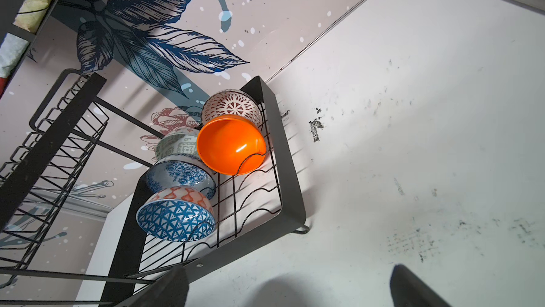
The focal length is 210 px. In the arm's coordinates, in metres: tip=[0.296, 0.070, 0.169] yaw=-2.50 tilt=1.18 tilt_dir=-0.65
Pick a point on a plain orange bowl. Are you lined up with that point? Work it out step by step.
Plain orange bowl: pixel (230, 139)
Going straight down, the gripper lands at: (375, 296)
Offset right in the image ~ -0.174 m
Offset up in the image ~ 0.221 m
Image right, in the arm's axes = (cos(yaw), sin(yaw)) = (cos(-2.50), sin(-2.50)) = (-0.801, -0.598)
Image up, in the arm's axes = (-sin(yaw), cos(yaw)) = (0.598, -0.801)
Move = offset right * image right + offset up * image up = -0.174 * (-0.801, -0.598) + 0.221 * (0.598, -0.801) = (0.272, -0.073) m
New position = tip + move = (0.296, 0.070) + (0.272, -0.073) = (0.568, -0.003) m
Length of the move = sqrt(0.272**2 + (-0.073)**2) = 0.282 m
Lined up (within 0.02 m)? 0.282 >= 0.02, so no
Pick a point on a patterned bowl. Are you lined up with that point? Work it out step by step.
Patterned bowl: pixel (228, 102)
Going straight down, the gripper lands at: (375, 296)
Offset right in the image ~ -0.164 m
Offset up in the image ~ 0.277 m
Image right, in the arm's axes = (cos(yaw), sin(yaw)) = (cos(-2.50), sin(-2.50)) = (-0.801, -0.598)
Image up, in the arm's axes = (-sin(yaw), cos(yaw)) = (0.598, -0.801)
Move = offset right * image right + offset up * image up = -0.164 * (-0.801, -0.598) + 0.277 * (0.598, -0.801) = (0.297, -0.124) m
New position = tip + move = (0.296, 0.070) + (0.297, -0.124) = (0.593, -0.054) m
Length of the move = sqrt(0.297**2 + (-0.124)**2) = 0.322 m
Lined up (within 0.02 m)? 0.322 >= 0.02, so no
